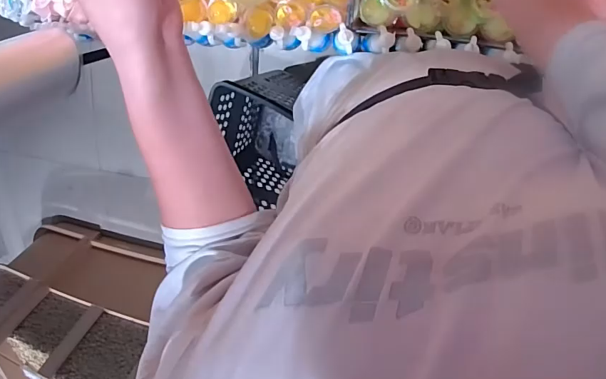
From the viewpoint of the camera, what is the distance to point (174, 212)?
0.387m

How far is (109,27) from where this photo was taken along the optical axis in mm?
275

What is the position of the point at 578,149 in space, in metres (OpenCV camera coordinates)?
(0.215, -0.029, 0.296)

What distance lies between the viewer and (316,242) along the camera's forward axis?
0.267 metres

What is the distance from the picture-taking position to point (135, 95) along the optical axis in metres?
0.304

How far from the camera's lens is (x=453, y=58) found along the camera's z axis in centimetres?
41.6

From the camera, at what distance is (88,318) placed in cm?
139.3

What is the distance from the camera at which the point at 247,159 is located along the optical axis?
1429mm

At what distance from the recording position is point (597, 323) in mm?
166

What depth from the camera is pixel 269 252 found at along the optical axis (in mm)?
297

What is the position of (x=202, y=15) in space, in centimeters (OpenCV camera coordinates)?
(-15.1, -23.7, 57.3)
